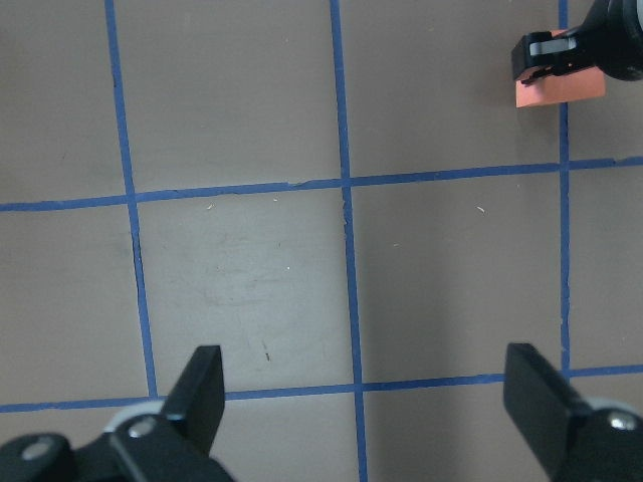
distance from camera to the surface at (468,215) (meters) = 0.523
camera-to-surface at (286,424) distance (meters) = 0.553
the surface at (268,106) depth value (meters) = 0.512
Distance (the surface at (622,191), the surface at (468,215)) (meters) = 0.171
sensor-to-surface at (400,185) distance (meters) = 0.521
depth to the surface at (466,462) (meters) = 0.556
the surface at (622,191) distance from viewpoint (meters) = 0.519
